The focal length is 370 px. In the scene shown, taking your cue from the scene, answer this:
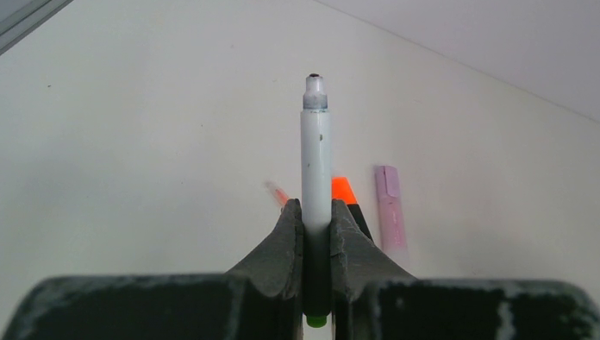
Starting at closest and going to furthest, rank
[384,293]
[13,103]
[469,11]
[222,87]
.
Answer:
[384,293] < [13,103] < [222,87] < [469,11]

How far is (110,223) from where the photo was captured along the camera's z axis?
0.286 metres

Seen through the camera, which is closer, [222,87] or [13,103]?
[13,103]

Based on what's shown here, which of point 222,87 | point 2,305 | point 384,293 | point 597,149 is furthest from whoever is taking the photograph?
point 597,149

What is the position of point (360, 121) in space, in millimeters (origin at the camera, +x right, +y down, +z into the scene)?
(77, -61, 463)

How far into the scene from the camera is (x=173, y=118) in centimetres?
37.0

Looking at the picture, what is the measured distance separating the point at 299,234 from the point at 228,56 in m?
0.397

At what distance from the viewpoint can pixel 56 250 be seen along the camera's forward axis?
264 mm

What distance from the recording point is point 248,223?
1.061 ft

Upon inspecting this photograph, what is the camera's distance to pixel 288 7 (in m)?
0.582

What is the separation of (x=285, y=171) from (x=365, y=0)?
0.385 meters

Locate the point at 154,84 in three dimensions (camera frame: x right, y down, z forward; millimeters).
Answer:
(-150, -89, 391)

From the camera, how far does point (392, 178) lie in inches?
15.65

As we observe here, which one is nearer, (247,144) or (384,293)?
(384,293)

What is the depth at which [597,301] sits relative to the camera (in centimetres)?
39.6

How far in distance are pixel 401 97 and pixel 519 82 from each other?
0.311m

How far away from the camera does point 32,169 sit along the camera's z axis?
0.966 feet

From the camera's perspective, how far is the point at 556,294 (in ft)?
0.109

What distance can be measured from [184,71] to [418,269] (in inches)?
12.77

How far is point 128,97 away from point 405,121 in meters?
0.335

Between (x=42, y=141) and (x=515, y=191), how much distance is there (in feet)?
1.729

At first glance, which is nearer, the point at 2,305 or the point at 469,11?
the point at 2,305

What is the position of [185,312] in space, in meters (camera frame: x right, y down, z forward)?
(-0.010, 0.013, 0.034)
